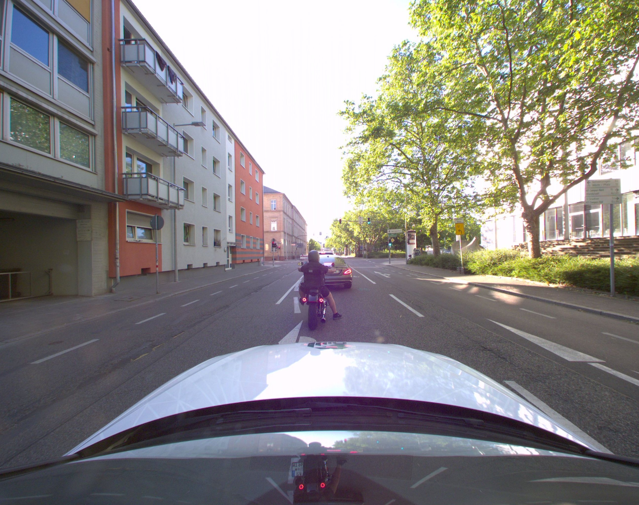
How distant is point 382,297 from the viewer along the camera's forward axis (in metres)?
8.12

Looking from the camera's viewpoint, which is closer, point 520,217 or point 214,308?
point 214,308

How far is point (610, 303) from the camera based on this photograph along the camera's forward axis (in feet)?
21.2

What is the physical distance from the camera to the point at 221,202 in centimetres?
1945

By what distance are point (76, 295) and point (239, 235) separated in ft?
47.4

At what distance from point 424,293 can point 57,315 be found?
11.1 meters

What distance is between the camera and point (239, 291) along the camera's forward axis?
10342 millimetres

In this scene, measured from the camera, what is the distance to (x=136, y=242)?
10703 mm

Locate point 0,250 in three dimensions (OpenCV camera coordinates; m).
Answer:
(-12.33, -0.02, 9.12)

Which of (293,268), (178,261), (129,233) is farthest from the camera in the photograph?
(293,268)

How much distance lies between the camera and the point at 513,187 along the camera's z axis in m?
13.8

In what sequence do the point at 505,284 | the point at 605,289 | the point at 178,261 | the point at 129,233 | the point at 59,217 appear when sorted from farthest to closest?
the point at 178,261 → the point at 129,233 → the point at 505,284 → the point at 59,217 → the point at 605,289

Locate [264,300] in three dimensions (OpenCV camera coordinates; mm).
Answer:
(-1991, 1618, 7963)

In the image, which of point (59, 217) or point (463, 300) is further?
point (59, 217)

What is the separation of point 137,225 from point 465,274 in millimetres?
17655

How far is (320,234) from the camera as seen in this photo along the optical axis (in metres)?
52.1

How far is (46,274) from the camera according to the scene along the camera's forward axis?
908cm

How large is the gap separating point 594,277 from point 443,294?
4.79 meters

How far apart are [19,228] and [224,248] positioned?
11.2 metres

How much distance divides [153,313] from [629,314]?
38.9ft

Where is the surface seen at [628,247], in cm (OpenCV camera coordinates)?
(1651, -19, 1298)

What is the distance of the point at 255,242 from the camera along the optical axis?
28077 mm
